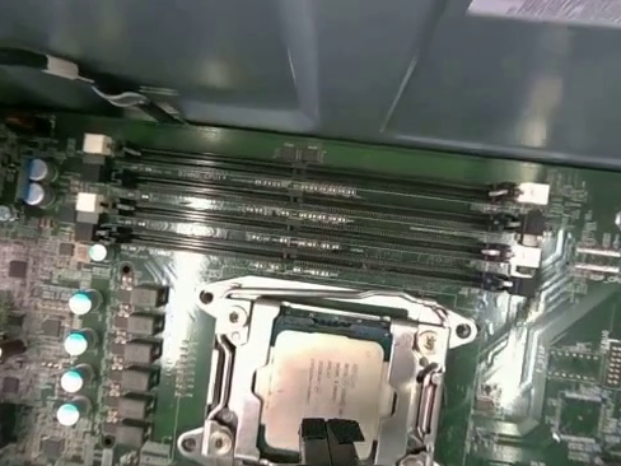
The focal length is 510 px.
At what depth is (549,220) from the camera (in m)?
0.18

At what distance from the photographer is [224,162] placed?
0.619ft

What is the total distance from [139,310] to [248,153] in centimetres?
7.3

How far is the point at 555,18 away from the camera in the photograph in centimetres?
8.3

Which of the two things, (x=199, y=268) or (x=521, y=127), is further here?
(x=199, y=268)

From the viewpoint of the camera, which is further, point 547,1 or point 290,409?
point 290,409

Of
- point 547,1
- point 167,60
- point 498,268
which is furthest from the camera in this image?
point 498,268

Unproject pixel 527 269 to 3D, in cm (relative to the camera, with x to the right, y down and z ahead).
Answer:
(7.2, 1.2, 16.9)

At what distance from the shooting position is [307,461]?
0.12m

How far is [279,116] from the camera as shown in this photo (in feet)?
0.58

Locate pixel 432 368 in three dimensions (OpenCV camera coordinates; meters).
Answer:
(0.043, 0.049, 0.180)

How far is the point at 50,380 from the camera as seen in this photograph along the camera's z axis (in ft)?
0.63

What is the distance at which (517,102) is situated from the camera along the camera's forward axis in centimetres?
12.8

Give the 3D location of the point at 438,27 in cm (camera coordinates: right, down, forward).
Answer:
(2.3, -3.7, 9.2)

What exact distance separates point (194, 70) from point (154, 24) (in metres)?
0.03

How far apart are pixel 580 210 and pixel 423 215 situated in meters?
0.06

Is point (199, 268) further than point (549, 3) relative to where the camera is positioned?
Yes

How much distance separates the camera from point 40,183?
0.607 feet

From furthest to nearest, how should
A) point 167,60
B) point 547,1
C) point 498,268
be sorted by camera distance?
point 498,268, point 167,60, point 547,1

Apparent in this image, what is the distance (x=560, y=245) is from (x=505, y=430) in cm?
7.1

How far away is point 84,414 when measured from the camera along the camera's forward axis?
7.47 inches

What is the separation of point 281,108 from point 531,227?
9.2cm
